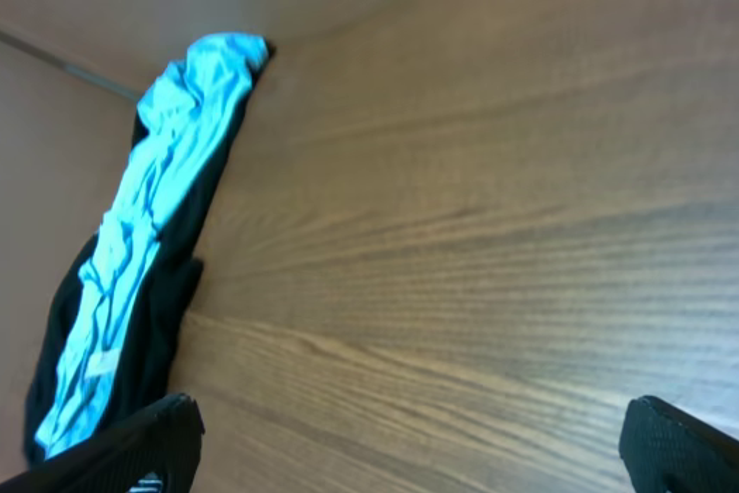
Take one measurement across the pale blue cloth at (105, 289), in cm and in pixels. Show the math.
Actual size ≈ 59.6 cm
Endpoints: (36, 441), (223, 34)
Size in the image = √((223 - 36)² + (441 - 34)²) = 448 px
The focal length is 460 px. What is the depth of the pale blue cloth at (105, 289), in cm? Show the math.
Distance = focal length · actual size / size in the image = 460 · 59.6 / 448 = 61.2 cm
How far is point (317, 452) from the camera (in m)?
0.37
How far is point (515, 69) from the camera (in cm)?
38.4
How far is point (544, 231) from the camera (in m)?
0.32
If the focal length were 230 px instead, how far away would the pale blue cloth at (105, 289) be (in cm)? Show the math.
Distance = focal length · actual size / size in the image = 230 · 59.6 / 448 = 30.6 cm
